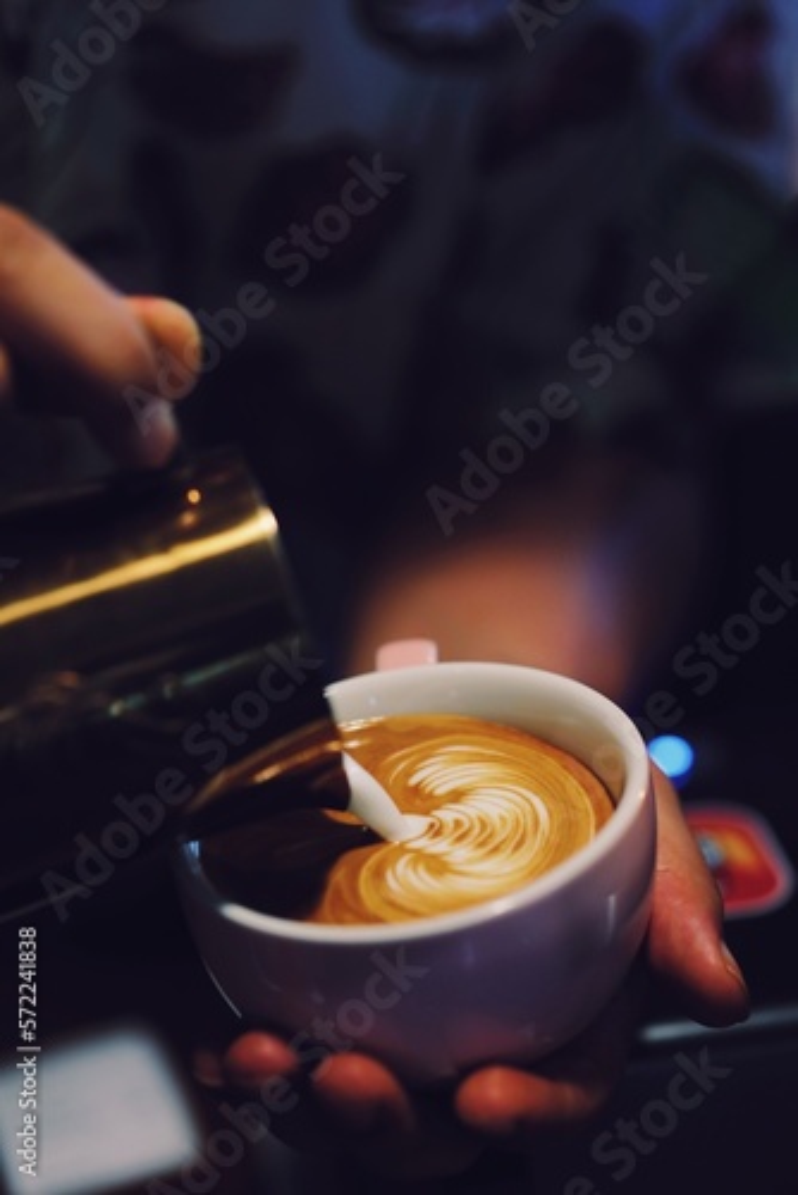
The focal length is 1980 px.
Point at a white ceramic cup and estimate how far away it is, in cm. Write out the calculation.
Location: (474, 950)
Edge pixels: (287, 1036), (646, 763)
Size in pixels = √((646 - 287)² + (1036 - 763)²) = 451 px
Real size ≈ 9.3 cm
Distance from the camera = focal length · real size / size in pixels = 1980 · 9.3 / 451 = 40.8 cm
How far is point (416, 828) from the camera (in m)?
0.457
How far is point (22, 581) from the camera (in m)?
0.406
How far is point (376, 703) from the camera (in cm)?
50.0
